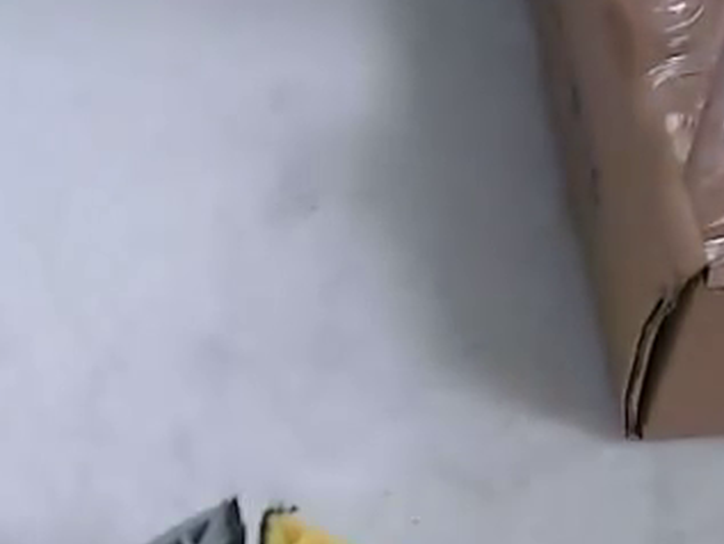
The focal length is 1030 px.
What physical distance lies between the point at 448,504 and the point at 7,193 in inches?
5.32

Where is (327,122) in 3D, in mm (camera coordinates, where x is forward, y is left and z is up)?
(259, 9, 37)

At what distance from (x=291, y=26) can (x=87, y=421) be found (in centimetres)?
12.4

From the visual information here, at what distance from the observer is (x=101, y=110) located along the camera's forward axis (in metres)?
0.27

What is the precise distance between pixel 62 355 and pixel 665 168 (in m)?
0.13

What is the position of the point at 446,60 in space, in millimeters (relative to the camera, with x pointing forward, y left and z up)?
(266, -21, 53)

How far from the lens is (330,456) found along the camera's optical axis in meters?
0.20

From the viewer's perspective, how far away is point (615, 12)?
200 mm

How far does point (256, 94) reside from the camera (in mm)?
266

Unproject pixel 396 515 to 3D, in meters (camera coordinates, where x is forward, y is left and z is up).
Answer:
(0.196, -0.007, -0.047)

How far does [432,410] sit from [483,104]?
0.280ft

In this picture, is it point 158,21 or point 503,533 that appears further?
point 158,21

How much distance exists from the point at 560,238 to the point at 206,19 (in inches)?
4.71

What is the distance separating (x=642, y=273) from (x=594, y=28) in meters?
0.06

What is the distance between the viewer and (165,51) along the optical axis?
28.0cm

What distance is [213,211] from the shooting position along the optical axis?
9.63 inches

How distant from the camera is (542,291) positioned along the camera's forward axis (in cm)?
22.3

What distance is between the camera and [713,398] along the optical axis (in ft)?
0.63

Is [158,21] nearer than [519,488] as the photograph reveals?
No

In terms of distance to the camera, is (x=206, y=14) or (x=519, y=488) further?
(x=206, y=14)

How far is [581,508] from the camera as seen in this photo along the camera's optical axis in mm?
194
